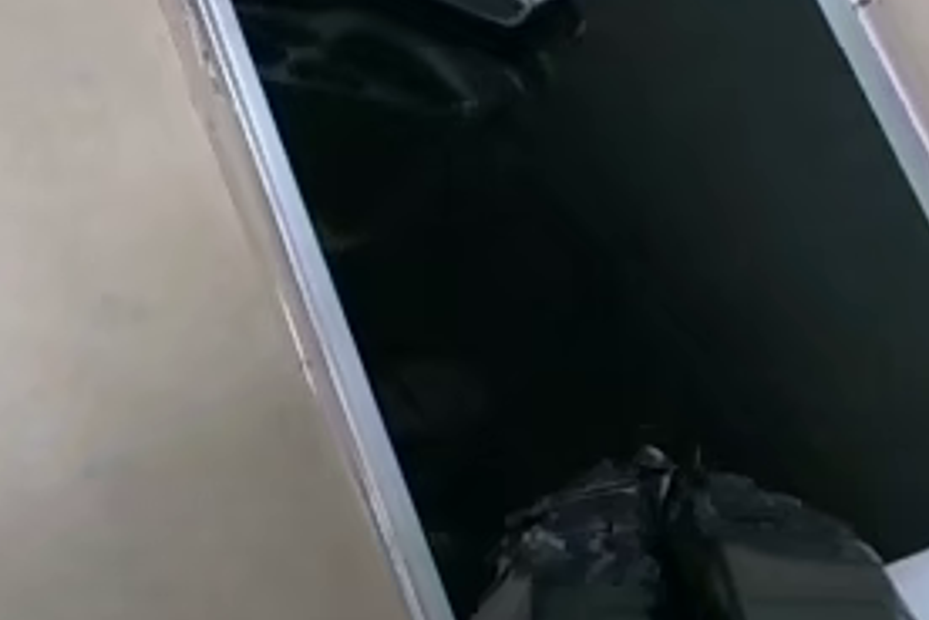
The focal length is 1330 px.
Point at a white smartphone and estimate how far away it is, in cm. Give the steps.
Location: (661, 213)
Opposite edges: (318, 390), (928, 121)
Size in pixels = √((928 − 318)² + (390 − 121)²) = 667 px
Real size ≈ 6.0 cm
Depth = focal length × real size ÷ size in pixels = 1330 × 6.0 ÷ 667 = 12.0 cm
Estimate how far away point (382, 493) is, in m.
0.11
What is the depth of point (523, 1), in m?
0.12
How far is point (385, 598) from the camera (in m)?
0.11
